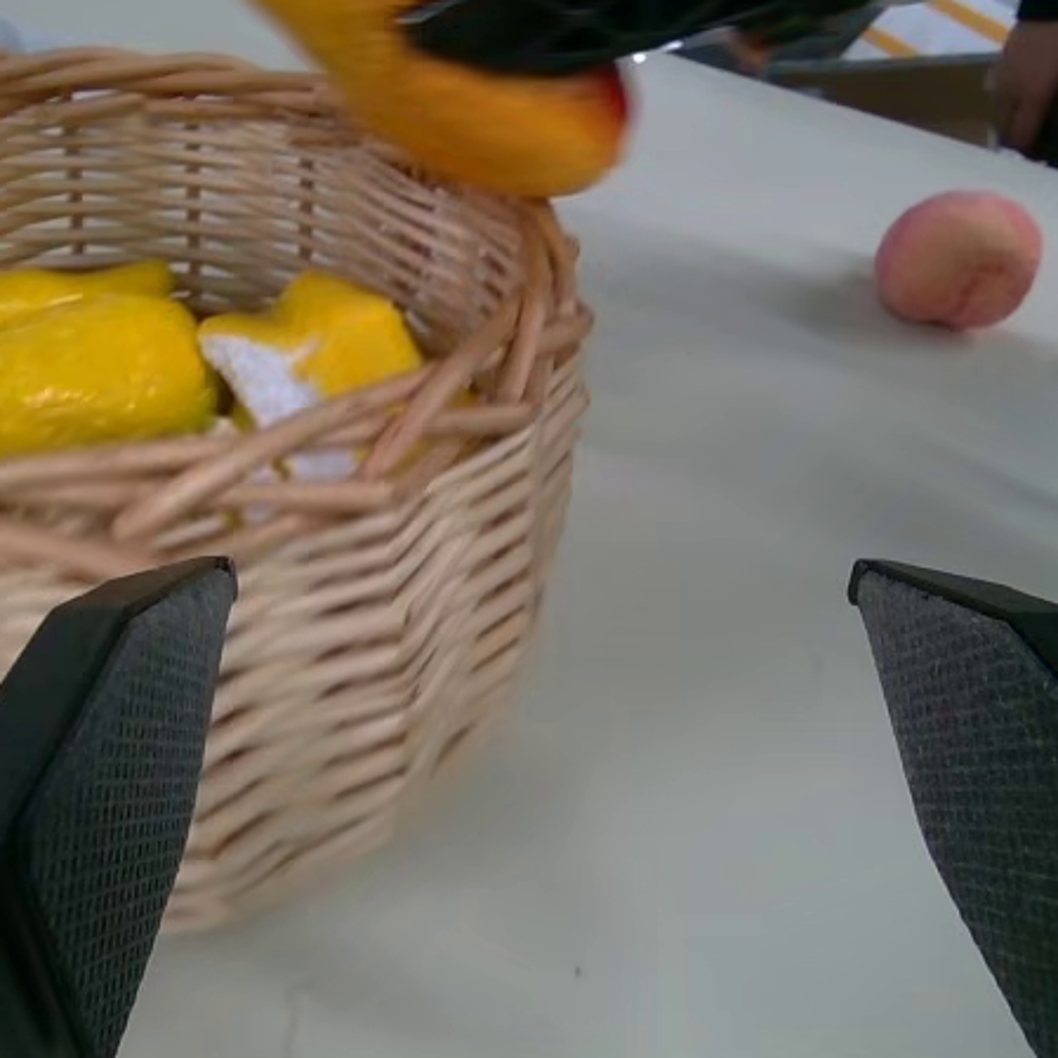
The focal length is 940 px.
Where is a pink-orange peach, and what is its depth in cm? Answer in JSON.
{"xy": [955, 260], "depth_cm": 38.8}
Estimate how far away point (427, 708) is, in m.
0.176
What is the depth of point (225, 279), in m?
0.273
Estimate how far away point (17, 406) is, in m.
0.224
